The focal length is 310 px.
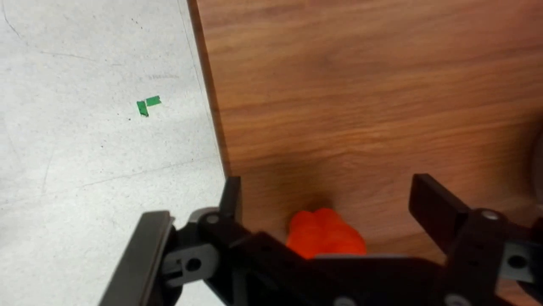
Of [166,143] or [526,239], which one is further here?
[166,143]

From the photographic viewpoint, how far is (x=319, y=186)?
9.45 inches

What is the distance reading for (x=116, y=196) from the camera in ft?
3.366

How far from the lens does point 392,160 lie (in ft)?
0.782

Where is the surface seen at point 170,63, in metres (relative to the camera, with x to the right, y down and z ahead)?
(-0.307, -0.274, 0.942)

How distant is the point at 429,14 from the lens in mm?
210

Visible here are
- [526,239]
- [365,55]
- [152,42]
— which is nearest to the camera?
[526,239]

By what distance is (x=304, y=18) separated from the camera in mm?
206

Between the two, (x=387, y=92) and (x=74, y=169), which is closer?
(x=387, y=92)

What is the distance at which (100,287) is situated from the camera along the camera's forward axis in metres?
1.096

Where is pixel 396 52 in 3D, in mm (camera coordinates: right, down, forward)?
(86, -70, 216)

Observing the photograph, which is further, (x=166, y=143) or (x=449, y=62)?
(x=166, y=143)

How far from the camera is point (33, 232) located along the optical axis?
1.045 metres

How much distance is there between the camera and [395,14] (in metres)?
0.209

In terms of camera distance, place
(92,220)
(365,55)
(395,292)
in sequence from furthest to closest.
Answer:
(92,220) → (365,55) → (395,292)

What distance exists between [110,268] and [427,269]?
47.84 inches

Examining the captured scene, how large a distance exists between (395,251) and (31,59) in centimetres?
112.5

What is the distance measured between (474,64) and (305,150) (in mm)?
133

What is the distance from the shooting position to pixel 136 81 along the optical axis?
3.121 ft

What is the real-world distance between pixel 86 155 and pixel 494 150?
107.4cm

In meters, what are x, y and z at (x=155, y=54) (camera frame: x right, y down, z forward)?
(-0.351, -0.298, 0.936)

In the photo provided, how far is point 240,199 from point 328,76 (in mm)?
120

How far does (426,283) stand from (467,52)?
0.194 metres
